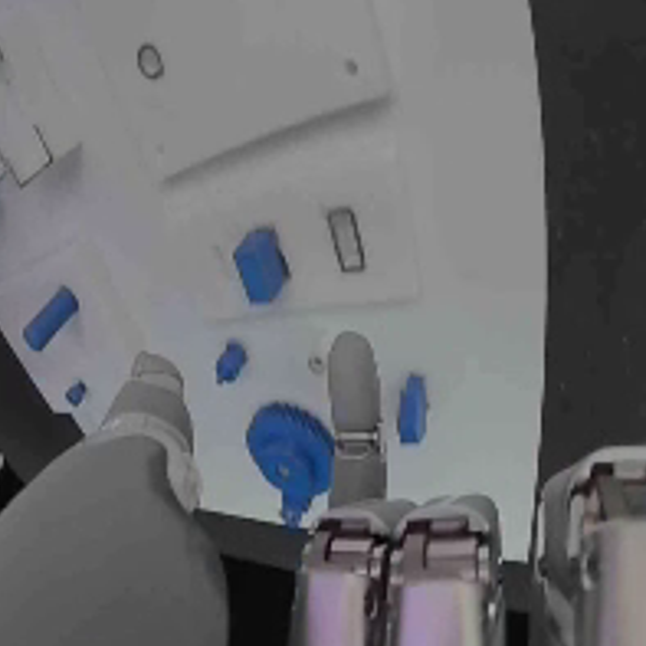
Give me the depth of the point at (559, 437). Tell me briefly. 20.0cm from the camera.
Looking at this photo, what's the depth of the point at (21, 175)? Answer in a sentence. The point at (21, 175) sits about 20.4cm away.
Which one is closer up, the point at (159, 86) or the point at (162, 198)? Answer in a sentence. The nearer one is the point at (159, 86).
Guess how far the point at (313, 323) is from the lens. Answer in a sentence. It's 21.5cm away.
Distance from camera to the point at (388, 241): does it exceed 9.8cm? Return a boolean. True
